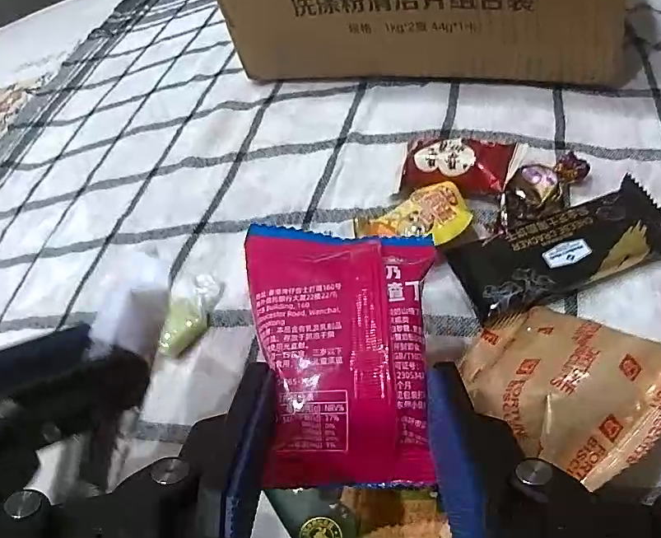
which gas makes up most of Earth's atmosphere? Nitrogen
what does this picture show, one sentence A gripper's jaws on either side of a pink packet, with assorted wrapped snacks and a cardboard box on a checked cloth.
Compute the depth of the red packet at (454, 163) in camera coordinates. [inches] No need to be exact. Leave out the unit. 8
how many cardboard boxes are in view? There is one cardboard box.
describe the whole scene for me A gripper with black and blue jaws is around a pink snack packet, above a white cloth with dark grid lines. Other wrapped snacks and candies lie mostly to the right, with a small green one to the left. A brown cardboard box with Chinese printing sits at the back.
